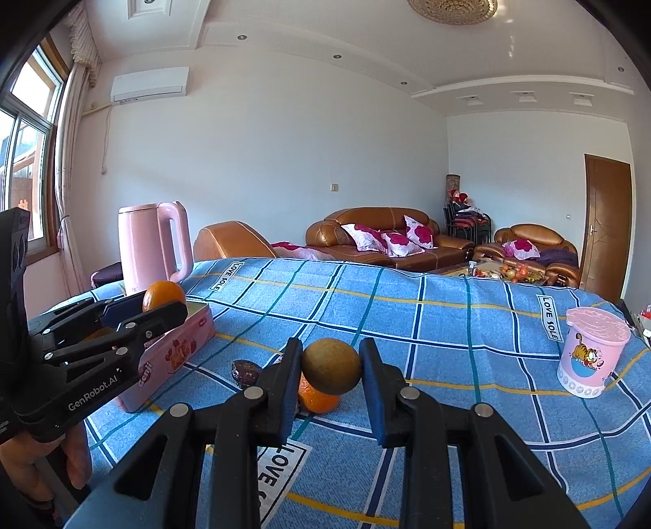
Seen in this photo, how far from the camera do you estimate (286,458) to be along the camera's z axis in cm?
15.6

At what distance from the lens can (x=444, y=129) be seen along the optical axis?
142.70 inches

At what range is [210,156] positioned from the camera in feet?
6.518

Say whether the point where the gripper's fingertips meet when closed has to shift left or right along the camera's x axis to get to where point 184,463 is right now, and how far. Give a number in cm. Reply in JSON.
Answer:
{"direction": "left", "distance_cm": 4.1}

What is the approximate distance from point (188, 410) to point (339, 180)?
300.0 centimetres

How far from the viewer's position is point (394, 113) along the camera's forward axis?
2.984 meters

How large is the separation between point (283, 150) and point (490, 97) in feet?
10.578

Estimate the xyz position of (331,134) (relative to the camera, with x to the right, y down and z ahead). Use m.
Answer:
(0.038, -1.713, 2.593)

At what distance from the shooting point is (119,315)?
0.447 feet

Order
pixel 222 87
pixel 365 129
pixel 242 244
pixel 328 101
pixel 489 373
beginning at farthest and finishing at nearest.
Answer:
pixel 365 129
pixel 328 101
pixel 222 87
pixel 242 244
pixel 489 373

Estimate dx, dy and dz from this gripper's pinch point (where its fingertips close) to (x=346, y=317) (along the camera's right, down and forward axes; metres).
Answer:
(0.024, 0.018, 0.235)

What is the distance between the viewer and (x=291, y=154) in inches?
94.80

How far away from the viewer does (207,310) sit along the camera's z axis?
326 millimetres

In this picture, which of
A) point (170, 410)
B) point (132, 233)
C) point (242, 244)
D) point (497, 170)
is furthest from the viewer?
point (497, 170)

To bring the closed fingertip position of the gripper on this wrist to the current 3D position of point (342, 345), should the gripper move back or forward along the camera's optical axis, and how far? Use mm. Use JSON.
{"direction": "back", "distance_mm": 21}

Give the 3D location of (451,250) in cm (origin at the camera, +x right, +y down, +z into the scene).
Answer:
(154.9, -38.0, 286.0)

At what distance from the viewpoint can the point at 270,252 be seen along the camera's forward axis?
48.68 inches

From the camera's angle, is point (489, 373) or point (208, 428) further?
point (489, 373)

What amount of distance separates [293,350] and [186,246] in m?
0.431

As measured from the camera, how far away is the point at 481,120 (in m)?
3.043

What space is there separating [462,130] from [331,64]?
2616 millimetres

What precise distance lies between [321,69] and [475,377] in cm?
338.4

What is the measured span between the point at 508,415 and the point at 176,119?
275.4 centimetres

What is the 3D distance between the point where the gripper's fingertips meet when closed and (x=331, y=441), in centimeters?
10.6

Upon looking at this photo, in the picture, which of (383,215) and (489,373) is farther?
(383,215)

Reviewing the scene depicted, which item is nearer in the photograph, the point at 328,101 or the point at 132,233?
the point at 132,233

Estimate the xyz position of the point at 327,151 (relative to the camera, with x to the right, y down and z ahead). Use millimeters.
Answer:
(-15, -1488, 2621)
